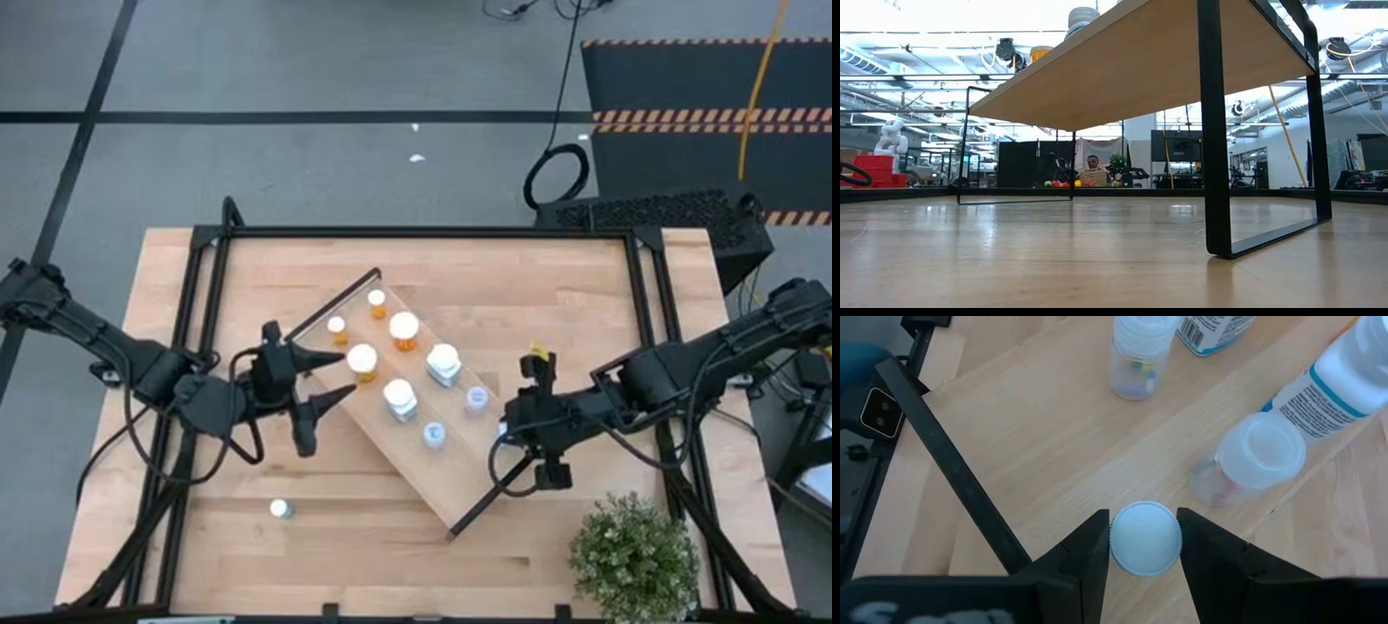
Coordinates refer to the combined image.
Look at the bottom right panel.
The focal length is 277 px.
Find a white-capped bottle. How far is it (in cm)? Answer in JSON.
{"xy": [1145, 539], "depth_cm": 8.8}
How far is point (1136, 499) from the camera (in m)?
0.163
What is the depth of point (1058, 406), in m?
0.177
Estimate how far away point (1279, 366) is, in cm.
19.7
